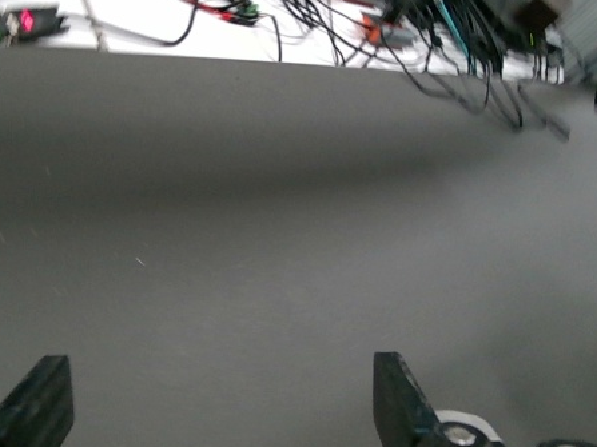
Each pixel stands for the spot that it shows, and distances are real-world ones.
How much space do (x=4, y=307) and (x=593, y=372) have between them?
0.665 meters

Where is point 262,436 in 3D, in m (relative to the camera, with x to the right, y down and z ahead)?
(-0.028, 0.163, 0.404)

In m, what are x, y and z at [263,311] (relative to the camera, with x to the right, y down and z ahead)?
(-0.032, 0.078, 0.465)

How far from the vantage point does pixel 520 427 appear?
1.829 ft

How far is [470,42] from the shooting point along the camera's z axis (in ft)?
3.261

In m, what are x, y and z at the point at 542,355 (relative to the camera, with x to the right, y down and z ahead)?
(0.285, 0.154, 0.640)

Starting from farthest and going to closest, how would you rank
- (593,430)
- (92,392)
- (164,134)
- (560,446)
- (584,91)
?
1. (584,91)
2. (593,430)
3. (164,134)
4. (92,392)
5. (560,446)

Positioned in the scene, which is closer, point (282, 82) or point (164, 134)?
point (164, 134)

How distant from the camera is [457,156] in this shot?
789 millimetres

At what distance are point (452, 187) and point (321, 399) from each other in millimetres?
401

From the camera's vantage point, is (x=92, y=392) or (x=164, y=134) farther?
(x=164, y=134)

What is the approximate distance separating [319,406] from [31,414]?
0.350 m

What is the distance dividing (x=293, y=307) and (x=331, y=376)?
0.226ft

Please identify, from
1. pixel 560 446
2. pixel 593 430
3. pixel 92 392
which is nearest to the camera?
pixel 560 446

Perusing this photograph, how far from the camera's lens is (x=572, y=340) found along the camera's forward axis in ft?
2.260

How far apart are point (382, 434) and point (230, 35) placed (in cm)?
61.3

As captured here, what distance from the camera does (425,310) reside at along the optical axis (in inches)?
22.62

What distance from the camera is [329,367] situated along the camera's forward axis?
1.542 ft

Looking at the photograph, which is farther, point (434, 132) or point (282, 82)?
point (434, 132)

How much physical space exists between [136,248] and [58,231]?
0.065 m

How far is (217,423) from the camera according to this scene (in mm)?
391

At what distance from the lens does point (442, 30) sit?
38.89 inches

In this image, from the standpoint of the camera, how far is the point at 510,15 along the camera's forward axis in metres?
1.164
